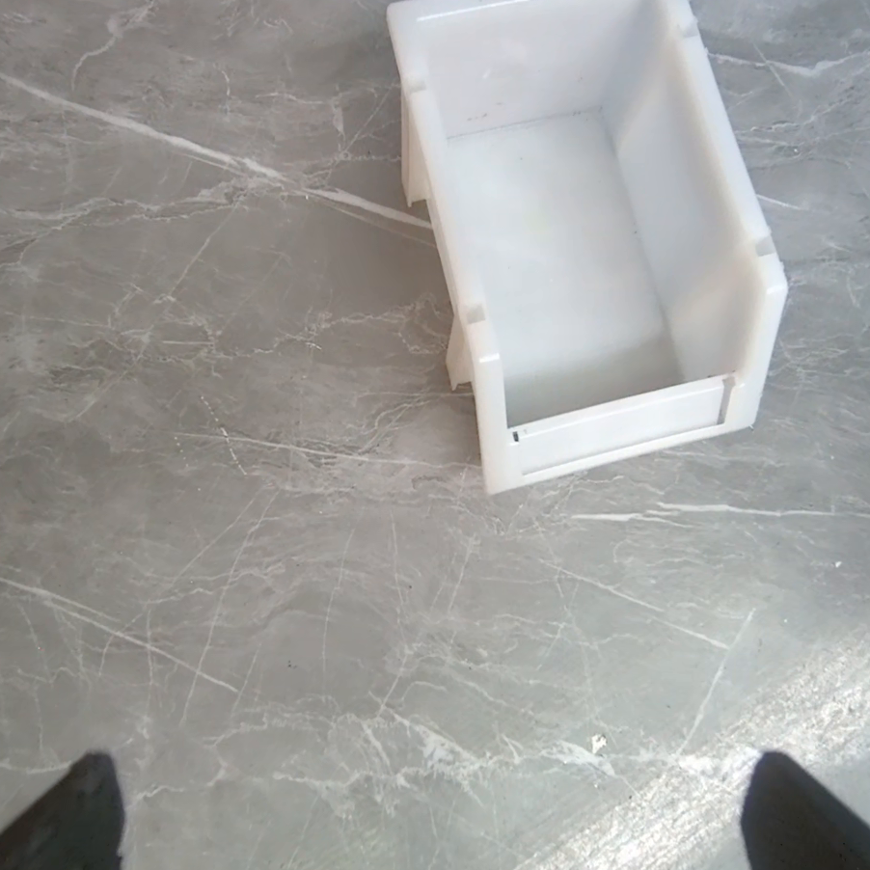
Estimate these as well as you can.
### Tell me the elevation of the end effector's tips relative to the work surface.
Around 19.6cm.

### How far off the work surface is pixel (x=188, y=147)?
Around 0.0cm.

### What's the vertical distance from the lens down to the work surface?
Around 29.8cm.

